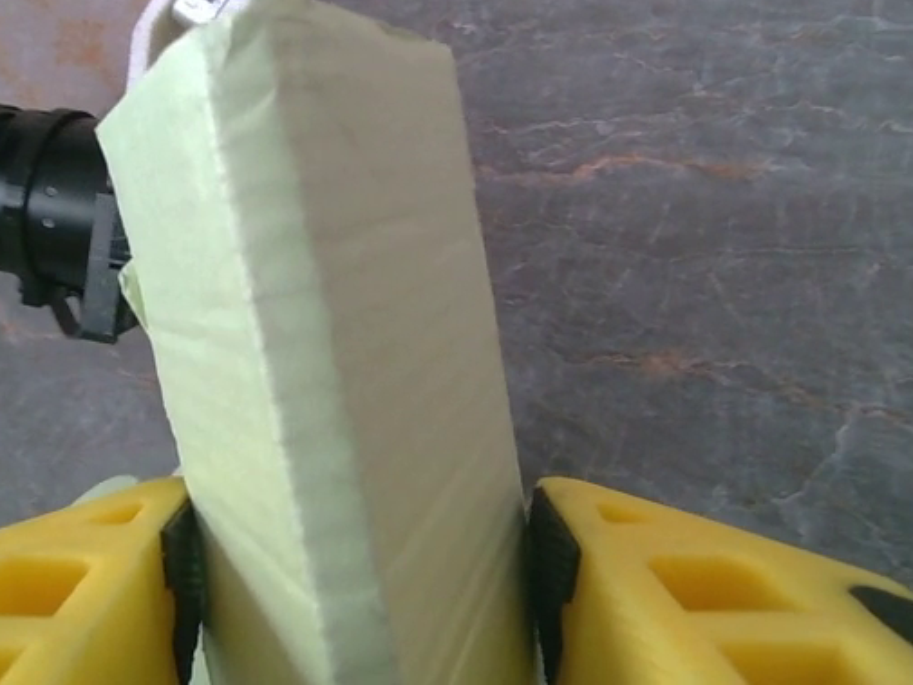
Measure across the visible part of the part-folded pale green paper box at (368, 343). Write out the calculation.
Physical size: about 4.1 cm
Endpoints: (160, 377), (494, 324)
Size in pixels = sqrt((494 - 160)^2 + (377 - 324)^2) = 338 px
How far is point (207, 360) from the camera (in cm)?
7.1
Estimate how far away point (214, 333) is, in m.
0.069
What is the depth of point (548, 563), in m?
0.087
